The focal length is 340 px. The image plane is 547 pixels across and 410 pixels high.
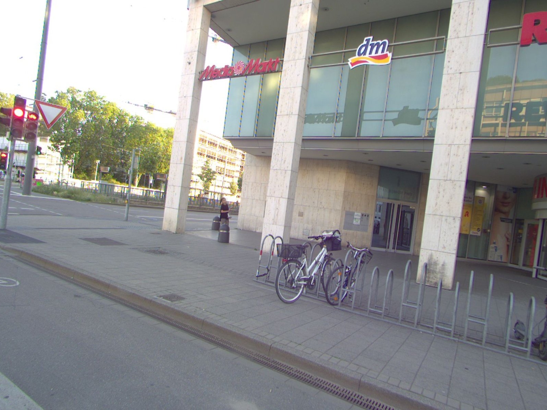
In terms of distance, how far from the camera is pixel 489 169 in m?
14.3

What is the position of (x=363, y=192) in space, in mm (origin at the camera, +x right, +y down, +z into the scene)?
(4489, -622, 16972)

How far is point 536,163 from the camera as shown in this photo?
12.1 meters

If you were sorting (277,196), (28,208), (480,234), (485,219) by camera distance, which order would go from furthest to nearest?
(485,219) > (480,234) > (28,208) > (277,196)

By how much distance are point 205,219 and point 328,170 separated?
45.0 feet

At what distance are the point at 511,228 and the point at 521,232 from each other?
0.56 m

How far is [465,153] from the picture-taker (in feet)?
28.6

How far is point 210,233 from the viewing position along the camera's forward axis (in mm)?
15616

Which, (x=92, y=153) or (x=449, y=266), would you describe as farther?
(x=92, y=153)

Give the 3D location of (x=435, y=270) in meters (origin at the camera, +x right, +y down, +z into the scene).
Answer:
(4.27, 1.67, 8.91)

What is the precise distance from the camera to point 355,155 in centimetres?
1516

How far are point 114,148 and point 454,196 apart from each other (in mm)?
83093

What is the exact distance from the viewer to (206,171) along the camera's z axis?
48535mm

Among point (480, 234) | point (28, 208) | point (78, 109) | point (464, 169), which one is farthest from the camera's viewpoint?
point (78, 109)

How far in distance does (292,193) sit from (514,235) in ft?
47.0

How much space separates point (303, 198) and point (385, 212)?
20808mm

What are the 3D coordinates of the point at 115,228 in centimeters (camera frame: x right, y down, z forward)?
(-624, 89, 1322)

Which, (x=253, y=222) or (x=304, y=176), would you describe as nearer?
(x=304, y=176)

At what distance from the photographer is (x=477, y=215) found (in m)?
18.0

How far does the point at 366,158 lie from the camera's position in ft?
50.8

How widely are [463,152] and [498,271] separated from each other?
361 inches

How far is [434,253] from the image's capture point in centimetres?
896

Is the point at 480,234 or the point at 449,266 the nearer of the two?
the point at 449,266
